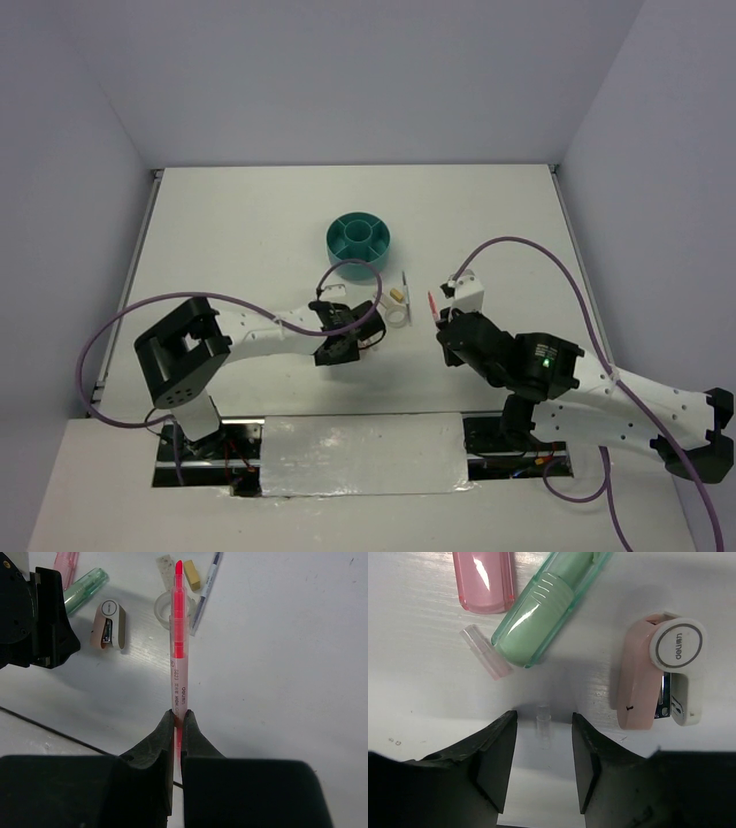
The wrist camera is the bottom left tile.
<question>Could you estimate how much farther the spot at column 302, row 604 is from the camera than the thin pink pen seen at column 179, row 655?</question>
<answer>Around 18.6 cm</answer>
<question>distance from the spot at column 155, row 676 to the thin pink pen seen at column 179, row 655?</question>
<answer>Around 19.7 cm</answer>
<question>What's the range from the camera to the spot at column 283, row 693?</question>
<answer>Around 30.2 cm</answer>
